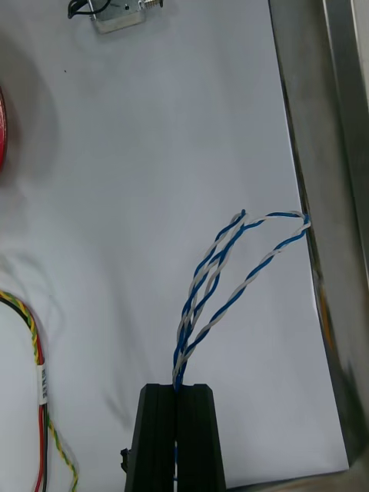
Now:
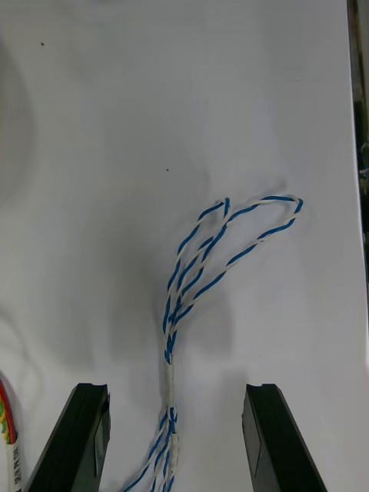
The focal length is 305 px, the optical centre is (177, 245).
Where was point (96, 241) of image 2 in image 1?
[101, 209]
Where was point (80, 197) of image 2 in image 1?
[89, 178]
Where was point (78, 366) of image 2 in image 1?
[88, 305]
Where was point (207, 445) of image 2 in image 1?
[187, 372]
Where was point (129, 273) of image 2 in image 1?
[125, 233]
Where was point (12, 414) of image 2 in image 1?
[40, 343]
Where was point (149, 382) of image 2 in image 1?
[141, 318]
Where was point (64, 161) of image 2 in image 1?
[78, 153]
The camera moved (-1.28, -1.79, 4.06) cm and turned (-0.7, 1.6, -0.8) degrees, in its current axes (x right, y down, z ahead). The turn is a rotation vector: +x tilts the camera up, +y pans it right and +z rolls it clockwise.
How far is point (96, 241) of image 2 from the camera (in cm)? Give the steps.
Match in image 1: (101, 209)
Lens distortion: small
With the camera's turn undone = (101, 209) rotated by (0.7, -1.6, 0.8) degrees = (92, 204)
Shift in y = 204 - 241 = -37 px
Pixels from centre = 204 - 245 = -41 px
Depth = (focal length * move down - pixels from centre * move ahead) / shift = (305 * (-1.79) - (-41) * 4.06) / (-37) = (-545.95 - (-166.46)) / (-37) = -379.49 / (-37) = 10.3 cm
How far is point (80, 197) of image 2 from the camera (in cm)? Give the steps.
Match in image 1: (89, 178)
Lens distortion: small
With the camera's turn undone = (89, 178) rotated by (0.7, -1.6, 0.8) degrees = (80, 172)
Shift in y = 172 - 197 = -25 px
Pixels from centre = 172 - 245 = -73 px
Depth = (focal length * move down - pixels from centre * move ahead) / shift = (305 * (-1.79) - (-73) * 4.06) / (-25) = (-545.95 - (-296.38)) / (-25) = -249.57 / (-25) = 10.0 cm
